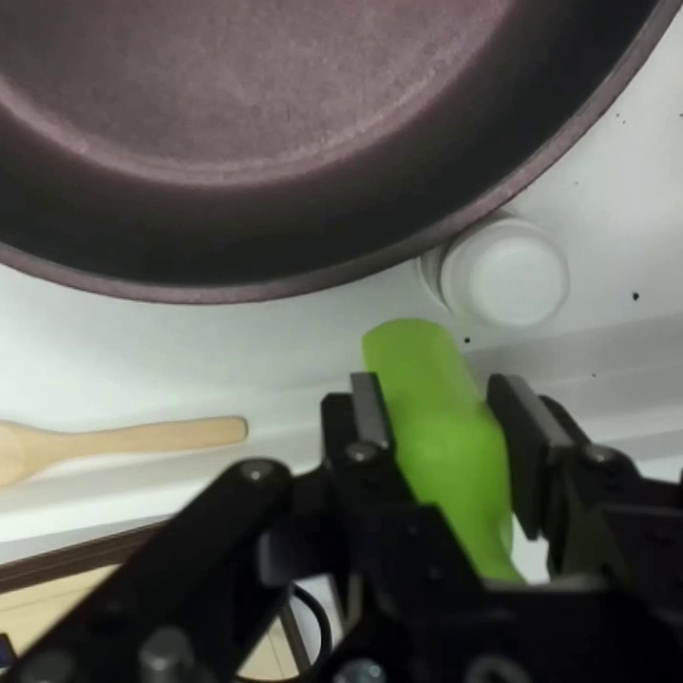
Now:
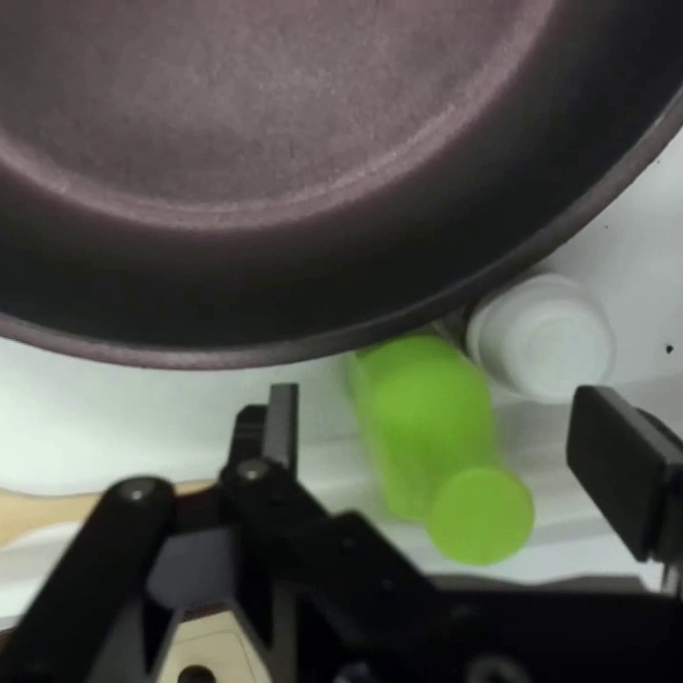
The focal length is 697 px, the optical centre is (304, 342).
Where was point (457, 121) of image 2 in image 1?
[437, 85]
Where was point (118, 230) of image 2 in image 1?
[132, 187]
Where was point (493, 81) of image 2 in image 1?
[470, 48]
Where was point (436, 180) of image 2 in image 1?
[418, 139]
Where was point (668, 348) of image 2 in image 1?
[634, 295]
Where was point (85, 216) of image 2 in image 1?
[102, 175]
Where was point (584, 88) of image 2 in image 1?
[549, 53]
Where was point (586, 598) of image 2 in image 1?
on the gripper
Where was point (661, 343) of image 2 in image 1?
[628, 291]
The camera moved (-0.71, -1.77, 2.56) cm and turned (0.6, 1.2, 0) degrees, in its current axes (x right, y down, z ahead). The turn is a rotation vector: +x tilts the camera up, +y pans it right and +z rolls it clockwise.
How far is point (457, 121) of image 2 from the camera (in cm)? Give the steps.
In image 1: (437, 85)
Lens distortion: small
With the camera's turn undone = (437, 85) rotated by (-0.6, -1.2, 0) degrees = (421, 94)
Shift in x = 421 - 457 = -36 px
Pixels from centre = 421 - 304 = 117 px
Depth = (focal length * move right - pixels from centre * move ahead) / shift = (697 * (-0.71) - 117 * 2.56) / (-36) = (-494.87 - 299.52) / (-36) = -794.39 / (-36) = 22.1 cm
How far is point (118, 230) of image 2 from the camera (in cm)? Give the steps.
In image 1: (132, 187)
Lens distortion: small
With the camera's turn undone = (132, 187) rotated by (-0.6, -1.2, 0) degrees = (117, 194)
Shift in y = 194 - 230 = -36 px
Pixels from centre = 194 - 342 = -148 px
Depth = (focal length * move down - pixels from centre * move ahead) / shift = (697 * (-1.77) - (-148) * 2.56) / (-36) = (-1233.69 - (-378.88)) / (-36) = -854.81 / (-36) = 23.7 cm
